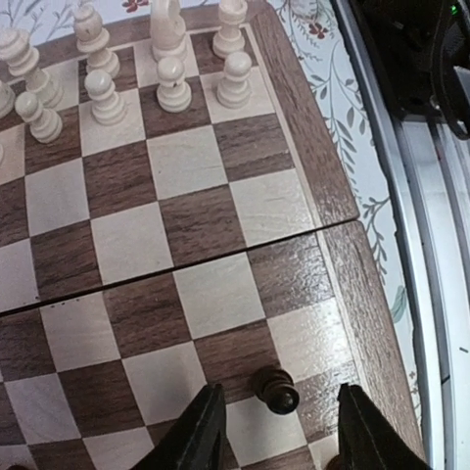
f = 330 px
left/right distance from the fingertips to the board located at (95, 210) 7.8 centimeters to the left, roughly.
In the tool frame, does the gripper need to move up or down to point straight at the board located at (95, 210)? You'd move up.
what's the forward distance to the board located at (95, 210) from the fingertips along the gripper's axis Estimated 5.4 centimeters.
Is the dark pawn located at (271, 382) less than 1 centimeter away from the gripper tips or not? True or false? false
